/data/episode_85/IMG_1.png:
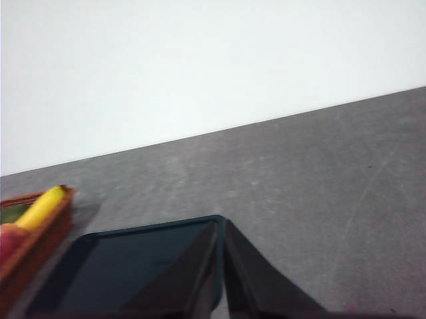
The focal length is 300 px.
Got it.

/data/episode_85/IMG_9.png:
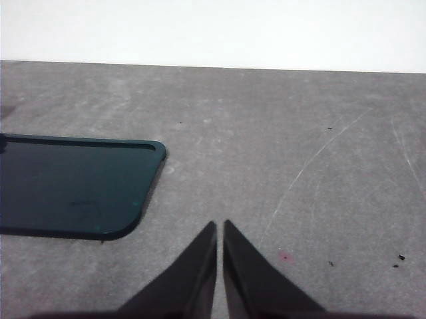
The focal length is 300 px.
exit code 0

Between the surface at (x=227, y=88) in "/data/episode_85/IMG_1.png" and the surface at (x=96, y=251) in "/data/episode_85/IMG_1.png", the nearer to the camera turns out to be the surface at (x=96, y=251) in "/data/episode_85/IMG_1.png".
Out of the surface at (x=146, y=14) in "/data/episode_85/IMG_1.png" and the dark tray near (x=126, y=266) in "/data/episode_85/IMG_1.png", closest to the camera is the dark tray near (x=126, y=266) in "/data/episode_85/IMG_1.png".
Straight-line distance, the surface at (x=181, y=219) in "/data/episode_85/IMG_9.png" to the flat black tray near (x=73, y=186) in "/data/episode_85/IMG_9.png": 12.7 centimetres.
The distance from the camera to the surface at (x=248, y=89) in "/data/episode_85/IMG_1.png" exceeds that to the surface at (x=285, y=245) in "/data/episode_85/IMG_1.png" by 32.6 centimetres.
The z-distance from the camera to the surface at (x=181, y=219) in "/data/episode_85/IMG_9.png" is 28.8 centimetres.
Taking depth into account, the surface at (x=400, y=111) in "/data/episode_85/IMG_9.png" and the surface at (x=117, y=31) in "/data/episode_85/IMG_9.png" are 57.6 centimetres apart.
